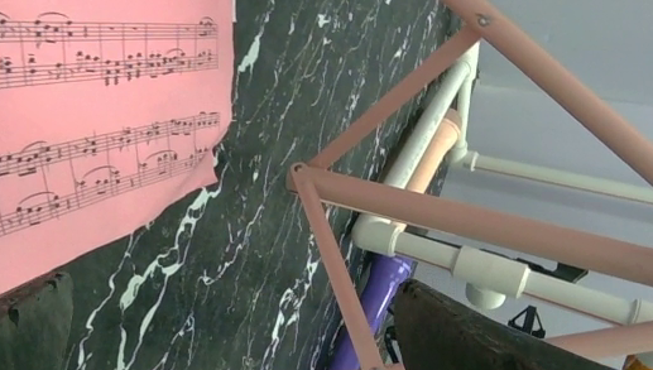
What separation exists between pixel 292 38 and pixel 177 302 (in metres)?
0.198

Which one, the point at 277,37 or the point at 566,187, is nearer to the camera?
the point at 277,37

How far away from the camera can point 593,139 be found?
1022 millimetres

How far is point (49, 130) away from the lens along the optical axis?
8.11 inches

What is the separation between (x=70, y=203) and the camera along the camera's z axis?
0.216 meters

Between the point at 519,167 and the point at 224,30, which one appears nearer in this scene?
the point at 224,30

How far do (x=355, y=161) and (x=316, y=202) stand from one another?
0.780 ft

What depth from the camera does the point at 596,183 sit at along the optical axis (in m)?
0.988

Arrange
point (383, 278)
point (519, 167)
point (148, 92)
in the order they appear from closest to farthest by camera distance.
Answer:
point (148, 92) < point (383, 278) < point (519, 167)

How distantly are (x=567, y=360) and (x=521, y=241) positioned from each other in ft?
0.774

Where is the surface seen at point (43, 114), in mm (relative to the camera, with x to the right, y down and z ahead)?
(-111, -28, 203)

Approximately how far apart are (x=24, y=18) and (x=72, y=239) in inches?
3.53

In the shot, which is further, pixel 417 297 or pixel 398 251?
pixel 398 251

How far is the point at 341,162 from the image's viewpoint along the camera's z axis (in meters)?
0.534

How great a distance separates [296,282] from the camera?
49.8 cm

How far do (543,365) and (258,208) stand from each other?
0.323 m

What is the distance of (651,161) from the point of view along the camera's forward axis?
0.890 feet

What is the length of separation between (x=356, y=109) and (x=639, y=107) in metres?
0.687

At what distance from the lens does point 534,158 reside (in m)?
1.038

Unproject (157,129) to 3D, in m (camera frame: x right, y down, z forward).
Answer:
(-0.084, -0.028, 0.264)

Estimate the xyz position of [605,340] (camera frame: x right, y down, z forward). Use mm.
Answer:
(128, 73, 271)

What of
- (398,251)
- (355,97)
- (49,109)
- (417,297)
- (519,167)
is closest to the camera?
(417,297)

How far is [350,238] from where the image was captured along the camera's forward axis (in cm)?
61.3
